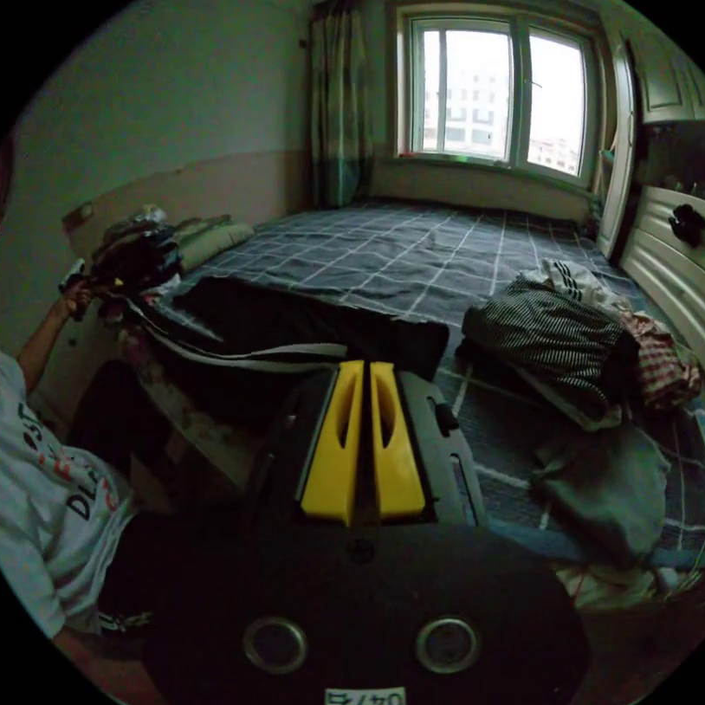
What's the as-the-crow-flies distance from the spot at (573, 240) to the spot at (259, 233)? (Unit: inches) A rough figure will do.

92 inches

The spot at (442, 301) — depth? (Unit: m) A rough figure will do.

0.71 meters

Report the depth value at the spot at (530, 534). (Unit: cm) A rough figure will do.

23 centimeters

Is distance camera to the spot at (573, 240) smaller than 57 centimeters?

no

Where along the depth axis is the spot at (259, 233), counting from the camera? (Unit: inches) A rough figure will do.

63 inches

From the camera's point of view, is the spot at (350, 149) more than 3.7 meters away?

no

